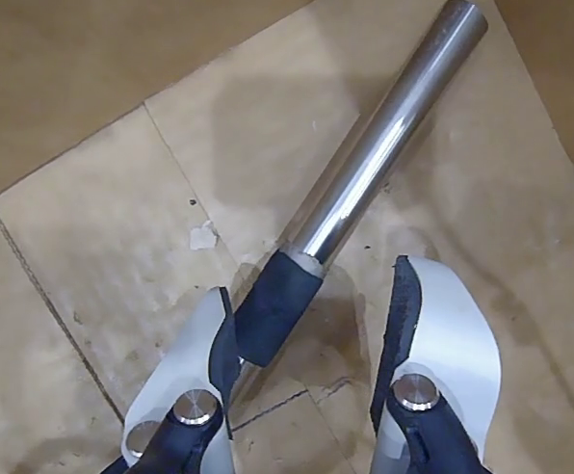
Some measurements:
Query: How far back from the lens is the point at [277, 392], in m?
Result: 0.153 m.
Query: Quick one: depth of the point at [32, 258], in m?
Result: The camera is 0.153 m from the point at [32, 258].
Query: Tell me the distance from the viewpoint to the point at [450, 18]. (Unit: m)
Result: Depth: 0.140 m.
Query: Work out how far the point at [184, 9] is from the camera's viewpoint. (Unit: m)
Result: I'd estimate 0.120 m.
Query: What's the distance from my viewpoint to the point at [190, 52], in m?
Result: The depth is 0.141 m.
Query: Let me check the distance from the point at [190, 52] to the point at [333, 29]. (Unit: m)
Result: Roughly 0.045 m.
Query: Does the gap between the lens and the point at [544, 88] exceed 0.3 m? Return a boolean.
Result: False
